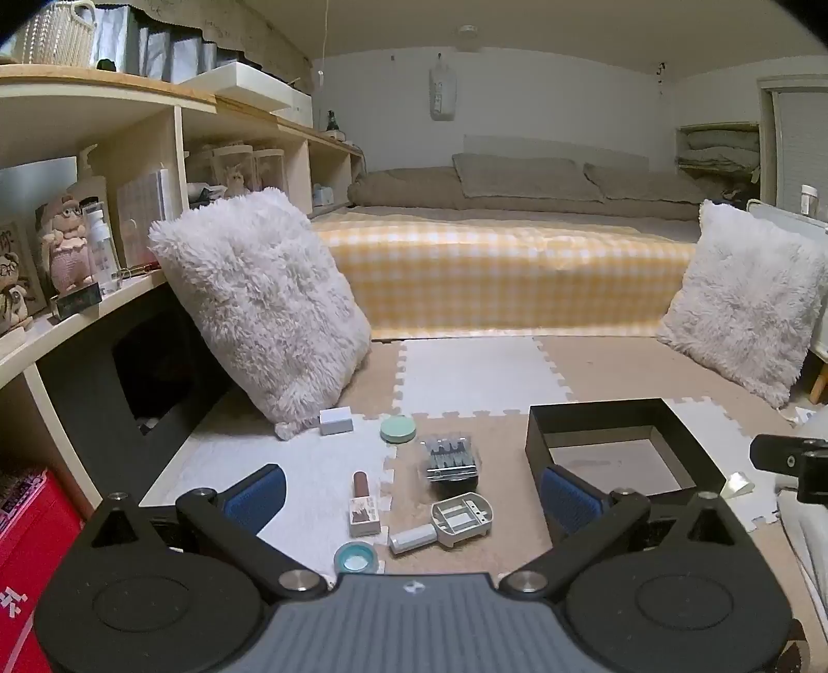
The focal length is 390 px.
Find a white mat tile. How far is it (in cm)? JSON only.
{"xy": [496, 375], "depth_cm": 68.1}
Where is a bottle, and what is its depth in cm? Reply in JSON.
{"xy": [99, 237], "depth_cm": 32.2}
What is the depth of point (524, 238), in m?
0.723
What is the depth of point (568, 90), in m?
1.640
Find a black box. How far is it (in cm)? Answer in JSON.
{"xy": [642, 430], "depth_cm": 46.3}
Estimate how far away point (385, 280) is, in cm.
76.4
